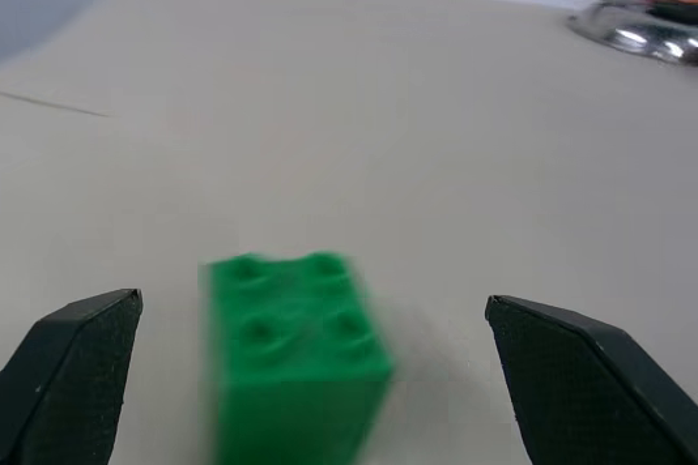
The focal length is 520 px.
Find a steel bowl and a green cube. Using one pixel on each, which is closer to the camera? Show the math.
Steel bowl: pixel (643, 32), depth ≈ 47.6 cm
Green cube: pixel (294, 362), depth ≈ 9.9 cm
Depths: 9.9 < 47.6
Answer: green cube
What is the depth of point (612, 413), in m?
0.066
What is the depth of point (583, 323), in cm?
7.7
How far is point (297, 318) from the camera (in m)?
0.108
